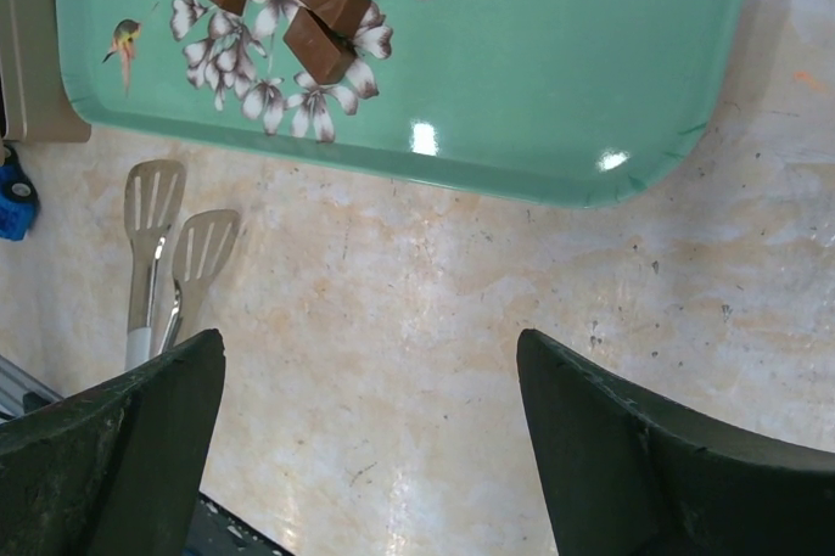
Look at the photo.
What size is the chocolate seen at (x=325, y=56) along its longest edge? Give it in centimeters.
about 3.8 centimeters

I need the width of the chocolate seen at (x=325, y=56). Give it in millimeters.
about 23 millimeters

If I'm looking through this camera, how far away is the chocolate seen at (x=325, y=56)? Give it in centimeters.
about 26.1 centimeters

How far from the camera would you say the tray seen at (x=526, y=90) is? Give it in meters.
about 0.225 meters

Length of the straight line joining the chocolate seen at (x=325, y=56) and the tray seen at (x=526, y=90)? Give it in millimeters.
about 102 millimeters

